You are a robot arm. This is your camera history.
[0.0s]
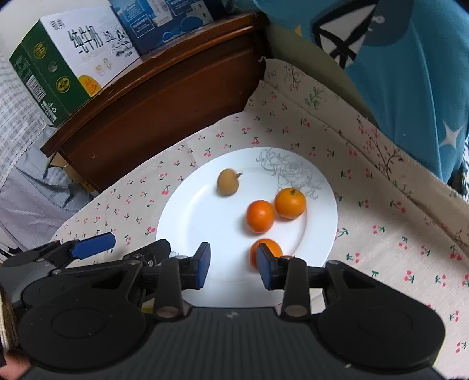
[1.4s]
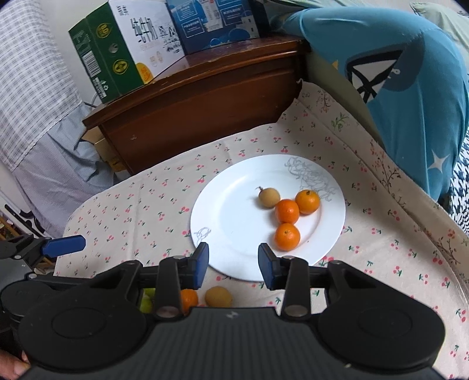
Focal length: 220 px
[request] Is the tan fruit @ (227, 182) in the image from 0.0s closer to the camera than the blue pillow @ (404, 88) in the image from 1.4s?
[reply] No.
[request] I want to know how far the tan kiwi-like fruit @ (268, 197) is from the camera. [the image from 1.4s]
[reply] 10.8 inches.
